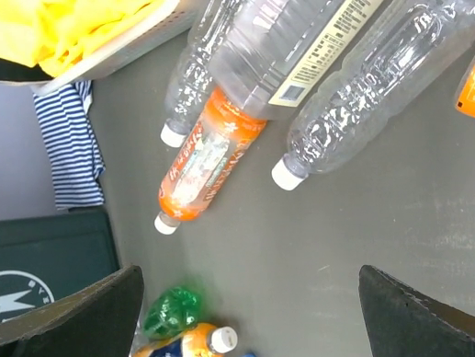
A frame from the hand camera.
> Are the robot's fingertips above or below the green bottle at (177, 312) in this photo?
The robot's fingertips appear above the green bottle at (177, 312) in the photo.
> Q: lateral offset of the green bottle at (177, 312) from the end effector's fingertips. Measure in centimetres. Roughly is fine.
Just about 11 centimetres left.
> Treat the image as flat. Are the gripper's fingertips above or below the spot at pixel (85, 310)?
The gripper's fingertips appear above the spot at pixel (85, 310) in the image.
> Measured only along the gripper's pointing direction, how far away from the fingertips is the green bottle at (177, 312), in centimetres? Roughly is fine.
14 centimetres forward.
